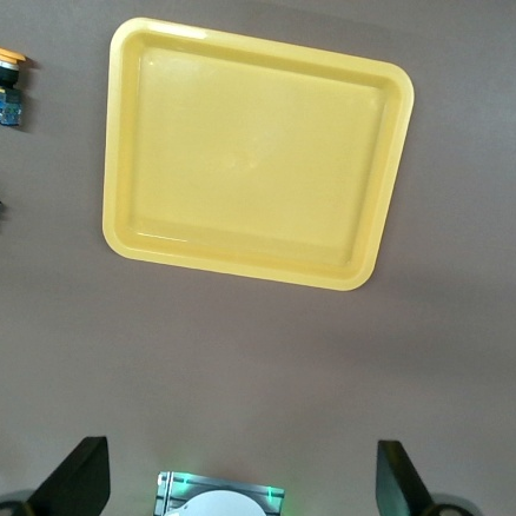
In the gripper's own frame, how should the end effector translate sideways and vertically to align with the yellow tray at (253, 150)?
1.5 centimeters to the left, then 17.4 centimeters up

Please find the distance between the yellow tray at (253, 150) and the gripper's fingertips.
43.7 centimeters

